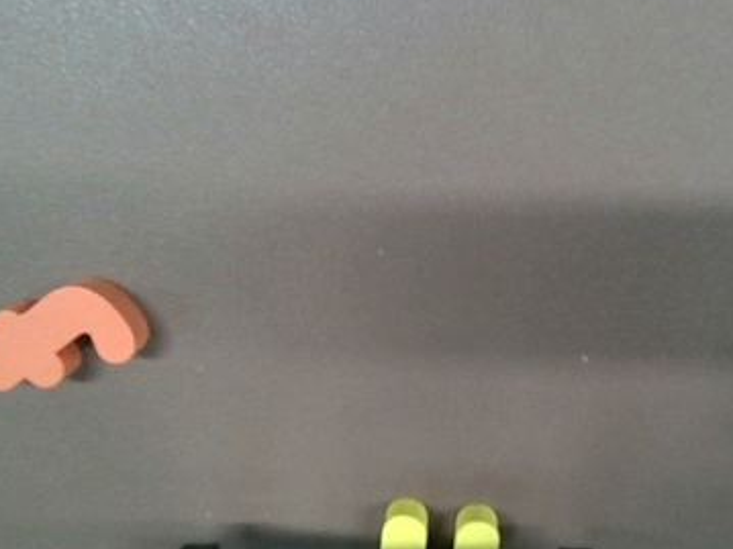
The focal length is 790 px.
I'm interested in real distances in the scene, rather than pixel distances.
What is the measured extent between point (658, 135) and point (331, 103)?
2.34 inches

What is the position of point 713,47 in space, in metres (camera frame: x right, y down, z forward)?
(0.062, -0.040, 0.136)

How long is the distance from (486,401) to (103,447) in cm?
7.8

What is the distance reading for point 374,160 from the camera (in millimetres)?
146

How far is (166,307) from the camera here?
0.156 metres

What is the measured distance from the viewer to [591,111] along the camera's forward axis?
0.140 metres

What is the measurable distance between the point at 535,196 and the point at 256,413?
0.069 metres

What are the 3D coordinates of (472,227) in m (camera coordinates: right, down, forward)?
(0.020, -0.009, 0.147)

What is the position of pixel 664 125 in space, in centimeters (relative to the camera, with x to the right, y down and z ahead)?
(5.4, -2.7, 13.9)

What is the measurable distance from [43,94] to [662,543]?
148 millimetres

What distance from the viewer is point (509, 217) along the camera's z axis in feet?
0.478

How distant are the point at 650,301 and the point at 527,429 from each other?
35mm

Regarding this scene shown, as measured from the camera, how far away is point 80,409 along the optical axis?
0.533 ft

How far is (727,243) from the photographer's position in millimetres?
142

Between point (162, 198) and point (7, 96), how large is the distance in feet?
0.108

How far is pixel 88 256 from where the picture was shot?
6.13 inches

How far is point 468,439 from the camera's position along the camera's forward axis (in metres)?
0.155

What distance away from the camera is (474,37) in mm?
140
